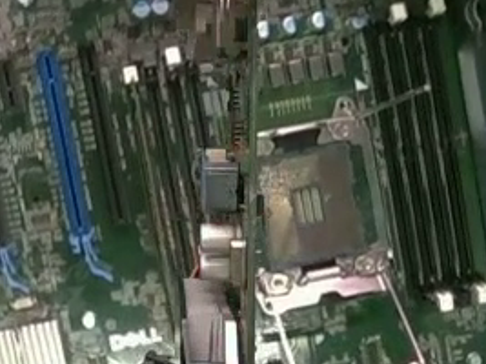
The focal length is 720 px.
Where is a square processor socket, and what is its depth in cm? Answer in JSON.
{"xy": [313, 222], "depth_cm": 36.9}
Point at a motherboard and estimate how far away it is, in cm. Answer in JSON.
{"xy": [30, 124], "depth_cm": 35.8}
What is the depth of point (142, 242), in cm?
36.4
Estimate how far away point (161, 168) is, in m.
0.362
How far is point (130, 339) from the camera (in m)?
0.366
